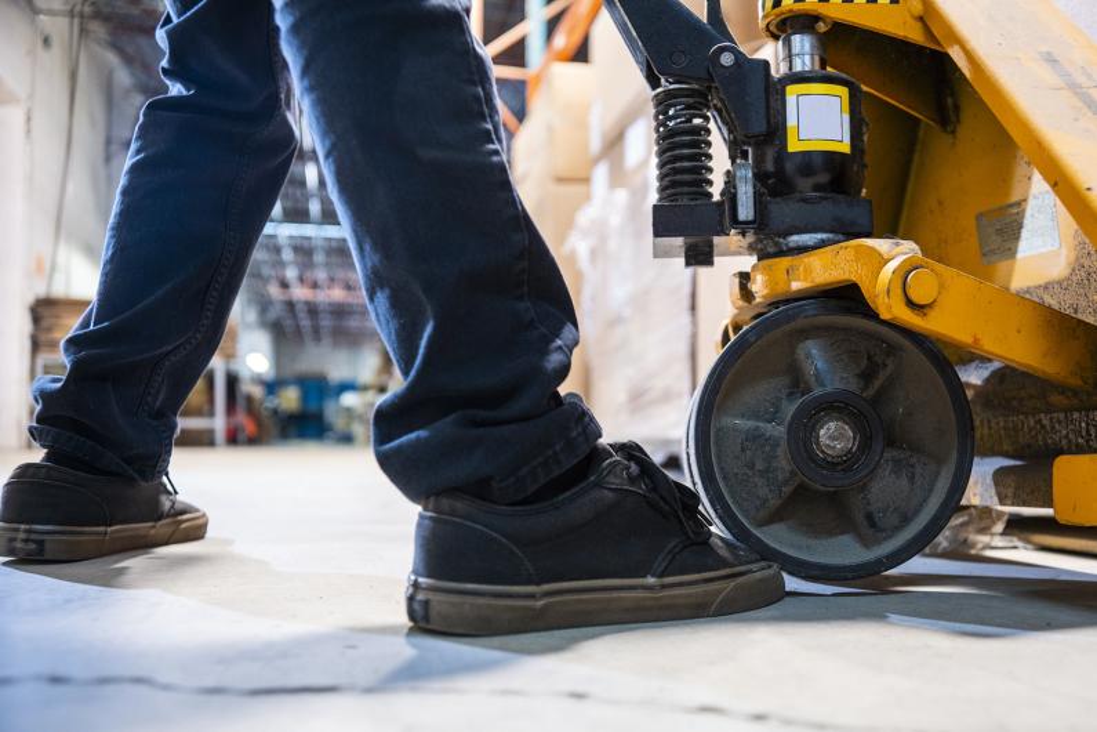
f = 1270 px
Q1. What would a ruler say the coil spring is, lengthwise?
a) 10 centimetres
b) 44 centimetres
c) 21 centimetres
A1. a

Q2. For my lab report, what is the width of the coil spring?
a) 3 centimetres
b) 5 centimetres
A2. b

Q3. How far into the scene is the cardboard box located at x=558, y=127, counting from the camera?
a) 793 centimetres
b) 516 centimetres
c) 335 centimetres
d) 218 centimetres
A3. c

Q4. What depth would a depth sensor at the camera report for the coil spring?
a) 54 centimetres
b) 113 centimetres
A4. b

